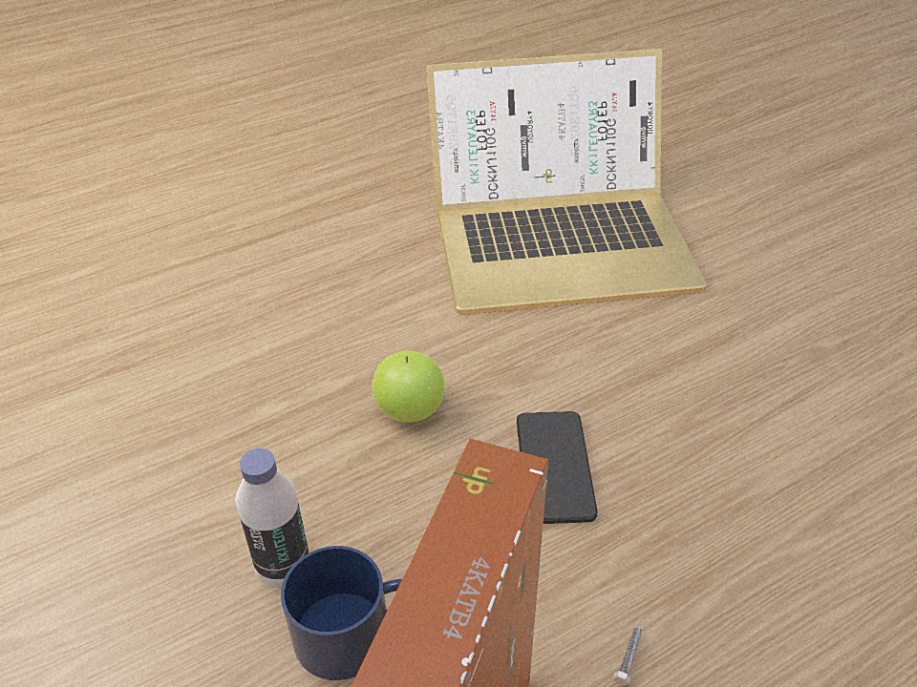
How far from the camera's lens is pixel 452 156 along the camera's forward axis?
128.4cm

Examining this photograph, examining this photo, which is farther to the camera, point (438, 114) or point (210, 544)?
point (438, 114)

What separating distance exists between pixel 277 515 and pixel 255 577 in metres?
0.12

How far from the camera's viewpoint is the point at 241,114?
5.086 feet

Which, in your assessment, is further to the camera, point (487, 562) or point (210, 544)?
point (210, 544)

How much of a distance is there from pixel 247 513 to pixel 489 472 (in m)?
0.30

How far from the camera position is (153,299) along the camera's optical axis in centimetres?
118.9

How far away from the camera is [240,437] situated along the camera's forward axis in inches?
39.74

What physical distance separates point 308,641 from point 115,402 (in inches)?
17.23

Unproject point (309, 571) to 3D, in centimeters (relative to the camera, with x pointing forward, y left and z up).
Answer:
(81.6, 13.4, -20.5)

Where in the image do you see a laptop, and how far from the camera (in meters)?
(554,182), 1.312 meters

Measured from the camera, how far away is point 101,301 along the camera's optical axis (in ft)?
3.89

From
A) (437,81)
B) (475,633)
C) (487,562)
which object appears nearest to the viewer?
(475,633)

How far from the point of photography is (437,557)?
537mm

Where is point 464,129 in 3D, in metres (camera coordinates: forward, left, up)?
(1.274, -0.009, 0.301)

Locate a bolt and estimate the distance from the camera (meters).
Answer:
(628, 658), 0.800 meters

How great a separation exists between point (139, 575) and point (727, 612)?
560 mm

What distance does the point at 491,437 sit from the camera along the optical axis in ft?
3.30

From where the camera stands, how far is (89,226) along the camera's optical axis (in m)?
1.31
